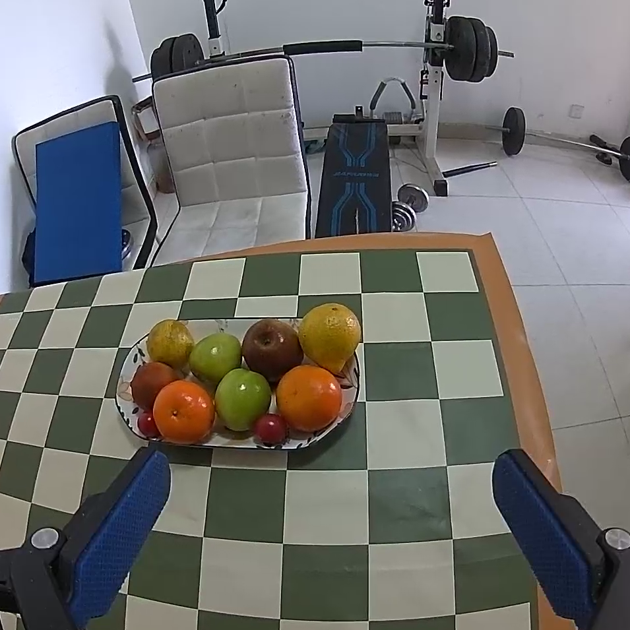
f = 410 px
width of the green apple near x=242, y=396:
5.9 cm
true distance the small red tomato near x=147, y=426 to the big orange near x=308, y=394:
17.5 cm
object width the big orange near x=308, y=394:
6.3 cm
